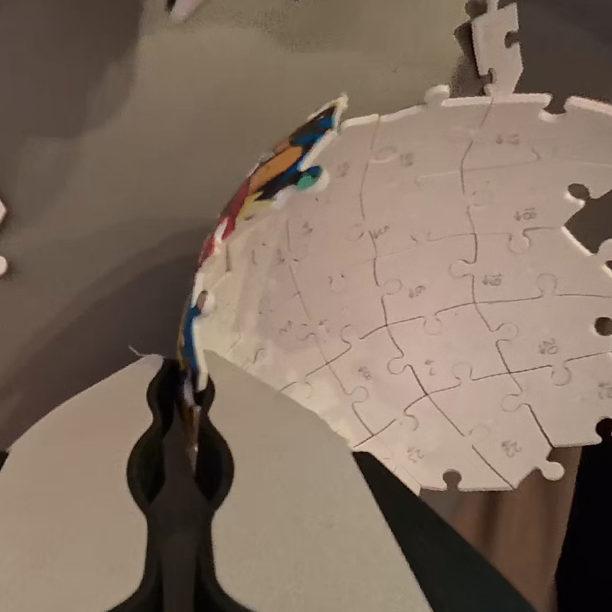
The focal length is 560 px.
Depth to the spot at pixel <105, 83>, please. Report lengths in centimetres.
about 15.6cm

From the camera's point of view, is the spot at pixel <210, 245> or the spot at pixel <450, 317> farther away?
the spot at pixel <450, 317>

Please estimate how far the spot at pixel <105, 83> lies from the spot at pixel <66, 156>. Report lengths in centimetres.
about 2.3cm

Which is farther out, the spot at pixel <62, 70> or the spot at pixel <278, 409>?
the spot at pixel <62, 70>

Range to the spot at pixel <66, 156> (centimetres)?
about 15.0cm

Guess how far the spot at pixel <178, 220> is from the lens. Report lengths in centimetres.
about 17.1cm

Work out how far the spot at pixel <62, 70> is from the spot at pixel <210, 245>. Report lengths in centimetres.
about 7.2cm

Distance of the spot at pixel <278, 409> relative to the spot at pixel <450, 317> (centimetres)?
about 10.2cm

